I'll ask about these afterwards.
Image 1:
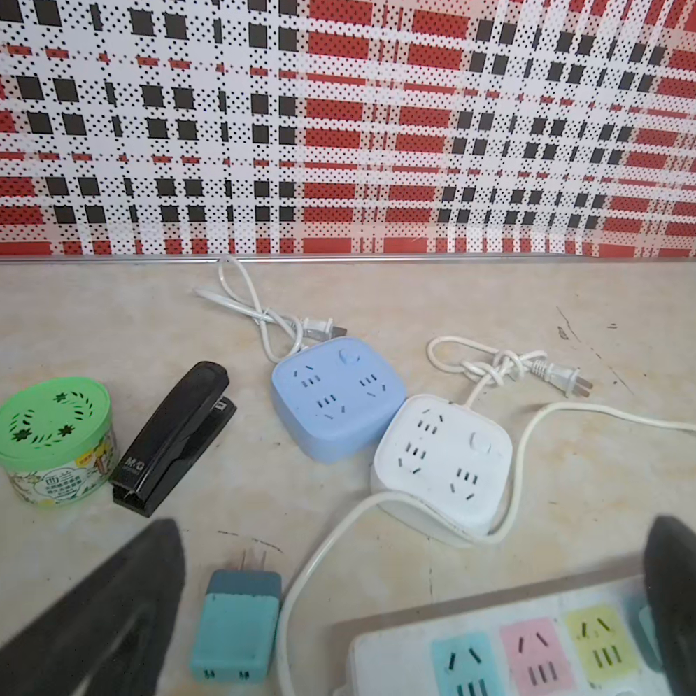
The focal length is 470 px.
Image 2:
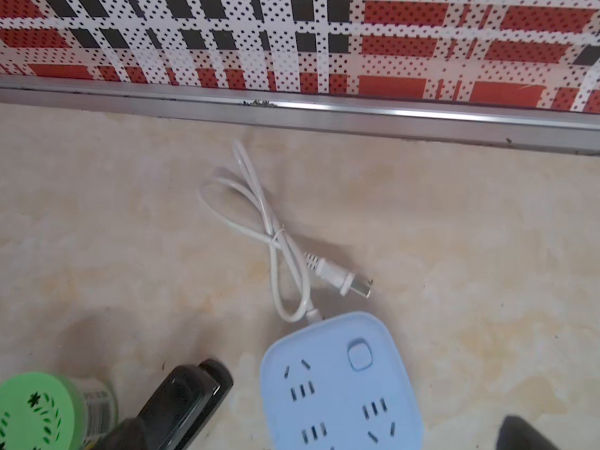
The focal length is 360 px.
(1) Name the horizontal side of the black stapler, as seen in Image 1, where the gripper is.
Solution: right
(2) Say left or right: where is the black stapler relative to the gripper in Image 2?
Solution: left
